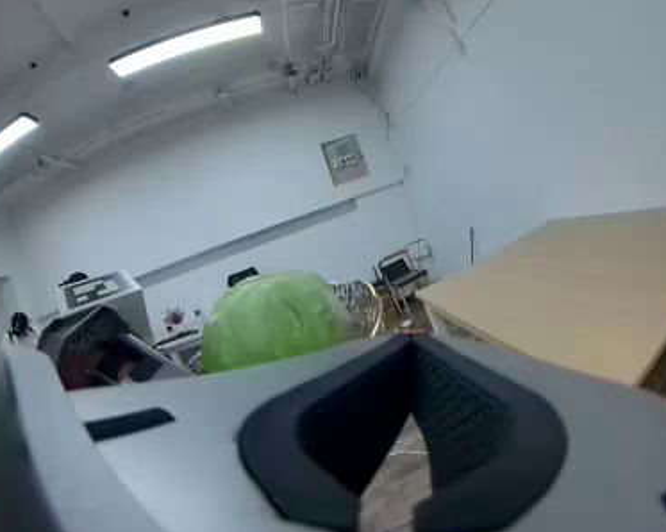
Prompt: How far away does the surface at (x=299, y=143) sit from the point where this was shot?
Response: 3.00 meters

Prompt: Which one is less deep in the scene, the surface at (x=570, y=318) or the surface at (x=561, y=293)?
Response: the surface at (x=570, y=318)

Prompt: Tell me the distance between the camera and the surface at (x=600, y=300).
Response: 0.46 meters

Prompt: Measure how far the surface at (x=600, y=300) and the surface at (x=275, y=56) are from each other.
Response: 3.36 meters

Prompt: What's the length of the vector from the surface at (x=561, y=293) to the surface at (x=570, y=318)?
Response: 0.14 meters

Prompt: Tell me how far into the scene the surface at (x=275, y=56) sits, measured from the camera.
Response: 2.45 meters

